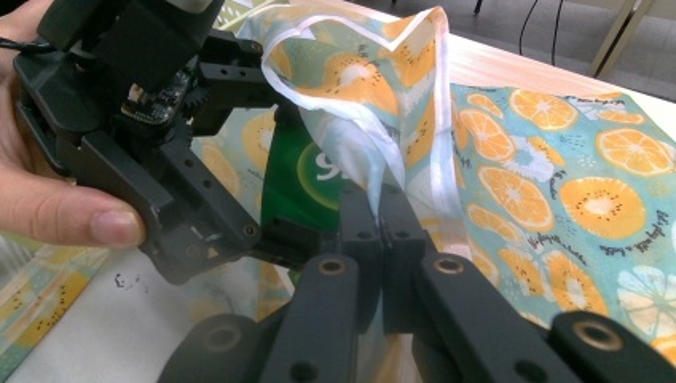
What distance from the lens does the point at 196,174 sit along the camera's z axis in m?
0.128

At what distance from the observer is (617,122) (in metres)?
0.265

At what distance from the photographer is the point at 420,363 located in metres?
0.070

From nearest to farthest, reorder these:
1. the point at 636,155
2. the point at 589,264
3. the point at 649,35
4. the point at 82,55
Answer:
the point at 82,55 → the point at 589,264 → the point at 636,155 → the point at 649,35

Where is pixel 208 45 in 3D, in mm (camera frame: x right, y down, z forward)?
(-61, -69, 163)

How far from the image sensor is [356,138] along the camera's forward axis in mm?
119

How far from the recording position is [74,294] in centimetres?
23.0

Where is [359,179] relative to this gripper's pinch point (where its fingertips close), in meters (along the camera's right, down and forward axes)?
(-0.002, -0.010, 0.001)

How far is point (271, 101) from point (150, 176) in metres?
0.078

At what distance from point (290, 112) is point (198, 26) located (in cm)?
7.8

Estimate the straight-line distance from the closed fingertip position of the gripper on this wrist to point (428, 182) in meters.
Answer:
0.024

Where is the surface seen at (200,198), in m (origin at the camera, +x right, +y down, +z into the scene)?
(-0.050, 0.003, 0.125)

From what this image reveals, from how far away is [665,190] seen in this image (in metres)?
0.223

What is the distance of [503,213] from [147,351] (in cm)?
23.5

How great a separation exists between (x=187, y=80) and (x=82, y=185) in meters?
0.057

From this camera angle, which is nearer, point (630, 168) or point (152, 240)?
point (152, 240)

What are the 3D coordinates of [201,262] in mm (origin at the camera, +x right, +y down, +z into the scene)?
(-47, 25, 119)

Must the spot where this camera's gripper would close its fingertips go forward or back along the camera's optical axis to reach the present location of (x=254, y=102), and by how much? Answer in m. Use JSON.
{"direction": "forward", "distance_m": 0.065}

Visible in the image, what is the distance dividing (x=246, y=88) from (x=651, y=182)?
10.31 inches

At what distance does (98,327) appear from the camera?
0.215 metres

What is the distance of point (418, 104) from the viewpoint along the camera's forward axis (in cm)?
14.7

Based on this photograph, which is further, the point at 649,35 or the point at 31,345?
the point at 649,35

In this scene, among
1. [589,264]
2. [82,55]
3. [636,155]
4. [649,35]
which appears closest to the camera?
[82,55]

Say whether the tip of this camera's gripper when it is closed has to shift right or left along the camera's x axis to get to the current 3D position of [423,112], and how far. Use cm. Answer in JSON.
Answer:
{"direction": "right", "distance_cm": 2.6}

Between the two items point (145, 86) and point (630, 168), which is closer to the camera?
point (145, 86)

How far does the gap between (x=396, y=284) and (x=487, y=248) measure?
0.499 ft

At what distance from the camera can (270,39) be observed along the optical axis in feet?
0.580
